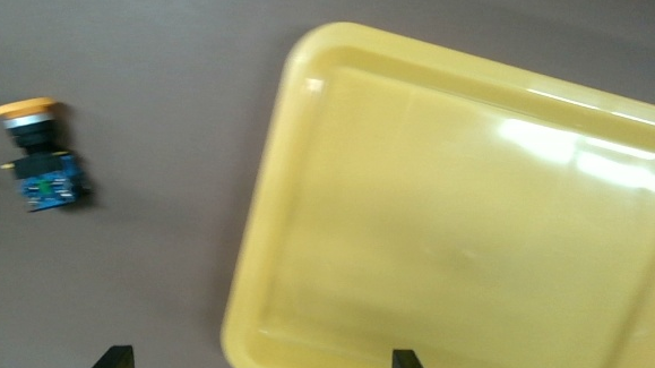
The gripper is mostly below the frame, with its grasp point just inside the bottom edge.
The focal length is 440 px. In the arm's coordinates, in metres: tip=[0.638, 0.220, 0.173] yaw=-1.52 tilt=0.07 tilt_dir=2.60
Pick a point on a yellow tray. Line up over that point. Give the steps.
Yellow tray: at (453, 208)
Where the gripper would land: (287, 238)
Offset right in the picture ≈ 0.124 m
Offset up in the picture ≈ 0.022 m
Picture right, in the arm's axes = (cos(yaw), sin(yaw)) = (cos(-1.52), sin(-1.52)) = (0.051, -0.999)
Picture up, in the arm's axes = (-sin(yaw), cos(yaw)) = (0.999, 0.051)
Move = offset right · picture right + offset up · picture up = 0.124 · (0.051, -0.999) + 0.022 · (0.999, 0.051) = (0.028, -0.123) m
Target = tip + move = (0.638, 0.220) + (0.028, -0.123) = (0.666, 0.097) m
Length of the move = √(0.028² + (-0.123)²) = 0.126 m
Lined up before the move (within 0.02 m)? 0.126 ≥ 0.02, so no
